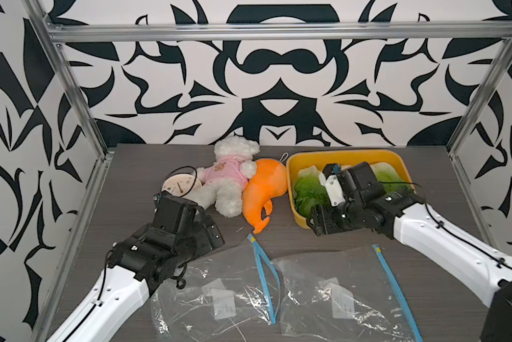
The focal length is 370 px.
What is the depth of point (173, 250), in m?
0.610
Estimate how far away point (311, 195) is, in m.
0.980
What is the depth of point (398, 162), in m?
1.108
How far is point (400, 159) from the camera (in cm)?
111.2
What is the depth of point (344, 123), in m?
1.215
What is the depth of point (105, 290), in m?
0.494
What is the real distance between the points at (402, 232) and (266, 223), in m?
0.486
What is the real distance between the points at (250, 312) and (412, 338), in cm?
36.9
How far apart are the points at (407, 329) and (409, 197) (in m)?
0.392
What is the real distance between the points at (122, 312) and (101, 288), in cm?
4.2
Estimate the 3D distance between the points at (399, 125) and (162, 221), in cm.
90.8
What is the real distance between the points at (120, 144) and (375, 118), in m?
0.850
